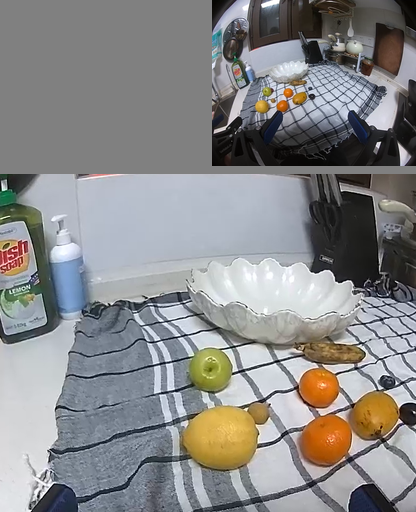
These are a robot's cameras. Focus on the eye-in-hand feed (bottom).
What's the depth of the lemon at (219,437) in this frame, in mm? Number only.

256

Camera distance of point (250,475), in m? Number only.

0.268

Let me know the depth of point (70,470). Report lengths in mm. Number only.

268

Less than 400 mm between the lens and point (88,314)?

No.

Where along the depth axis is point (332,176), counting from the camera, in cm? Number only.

56.5

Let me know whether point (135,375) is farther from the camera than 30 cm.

Yes.

